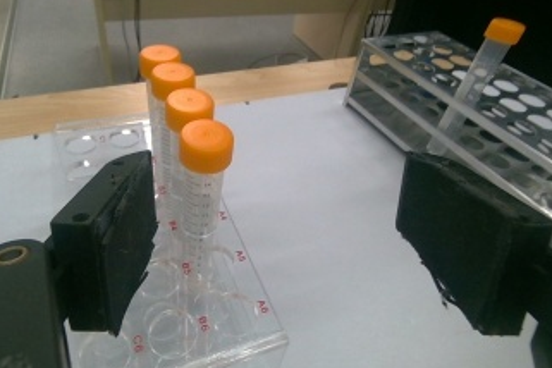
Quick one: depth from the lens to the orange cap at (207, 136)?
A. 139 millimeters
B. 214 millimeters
A
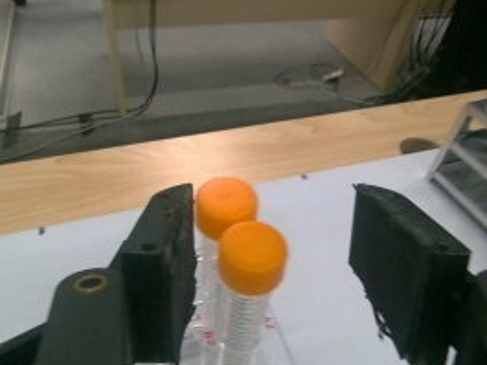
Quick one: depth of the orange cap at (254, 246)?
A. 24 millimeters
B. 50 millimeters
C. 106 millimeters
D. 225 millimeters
C
